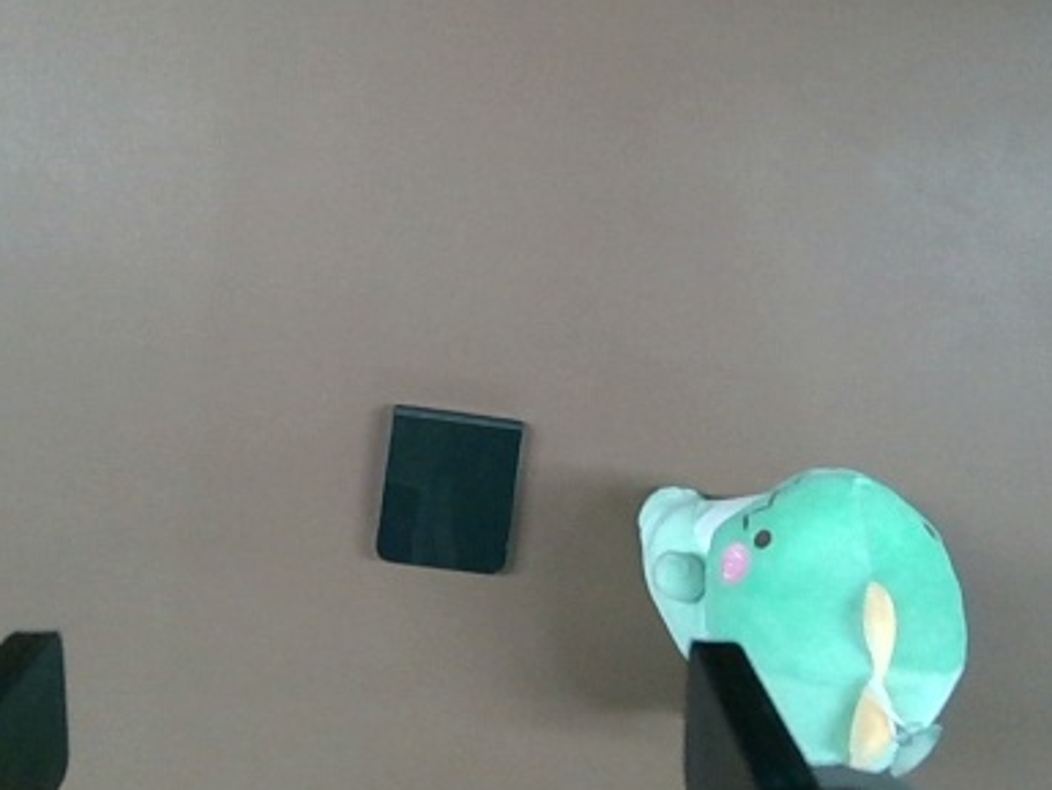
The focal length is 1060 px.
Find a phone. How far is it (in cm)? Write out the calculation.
Position in the image: (452, 487)
Endpoints: (441, 565), (459, 413)
Apparent size = √((459 − 441)² + (565 − 413)²) = 153 px
Physical size ≈ 8.4 cm
Distance from the camera = focal length × physical size / apparent size = 1060 × 8.4 / 153 = 58.2 cm
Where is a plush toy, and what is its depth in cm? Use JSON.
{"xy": [821, 575], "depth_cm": 41.4}
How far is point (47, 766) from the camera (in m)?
0.14
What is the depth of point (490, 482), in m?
0.58
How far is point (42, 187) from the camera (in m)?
0.59
